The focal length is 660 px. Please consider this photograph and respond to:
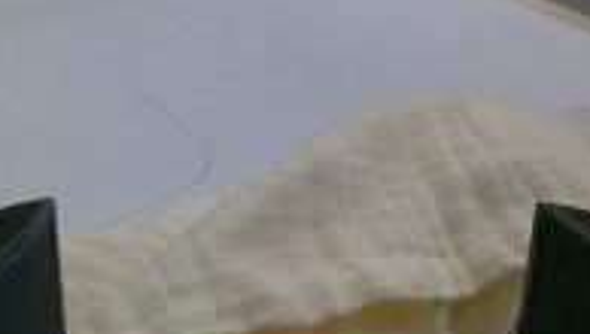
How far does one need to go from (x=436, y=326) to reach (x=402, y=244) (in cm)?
2.2

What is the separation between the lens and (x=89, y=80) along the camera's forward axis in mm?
293

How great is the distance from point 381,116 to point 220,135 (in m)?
0.095

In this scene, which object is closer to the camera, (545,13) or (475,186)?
(475,186)

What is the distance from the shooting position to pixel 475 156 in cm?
19.3

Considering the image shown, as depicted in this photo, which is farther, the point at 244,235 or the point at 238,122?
the point at 238,122

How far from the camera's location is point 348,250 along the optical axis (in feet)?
0.559

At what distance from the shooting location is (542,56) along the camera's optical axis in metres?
0.426

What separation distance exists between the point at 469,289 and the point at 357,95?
0.576 feet

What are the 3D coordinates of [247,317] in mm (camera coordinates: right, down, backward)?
(-11, 33, -143)

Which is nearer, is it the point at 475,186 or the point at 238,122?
the point at 475,186

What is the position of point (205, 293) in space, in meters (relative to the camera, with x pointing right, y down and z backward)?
(-0.020, 0.028, -0.143)

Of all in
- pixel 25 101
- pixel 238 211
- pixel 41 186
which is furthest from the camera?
pixel 25 101

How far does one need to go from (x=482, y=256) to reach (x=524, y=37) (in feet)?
1.020

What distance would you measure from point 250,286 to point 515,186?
81mm

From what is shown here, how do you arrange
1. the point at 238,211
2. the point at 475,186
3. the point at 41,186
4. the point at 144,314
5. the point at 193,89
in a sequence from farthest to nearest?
the point at 193,89 > the point at 41,186 > the point at 475,186 > the point at 238,211 > the point at 144,314

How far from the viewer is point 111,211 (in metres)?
0.223

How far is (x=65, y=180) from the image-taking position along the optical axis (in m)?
0.231

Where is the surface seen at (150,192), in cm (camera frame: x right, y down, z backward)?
(-5.3, 0.9, -23.5)

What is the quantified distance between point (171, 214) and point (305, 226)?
6.4 cm

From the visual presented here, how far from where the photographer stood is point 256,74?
32.9 centimetres

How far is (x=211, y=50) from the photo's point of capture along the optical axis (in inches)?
13.47

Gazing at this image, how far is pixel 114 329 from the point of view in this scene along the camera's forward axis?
0.456ft
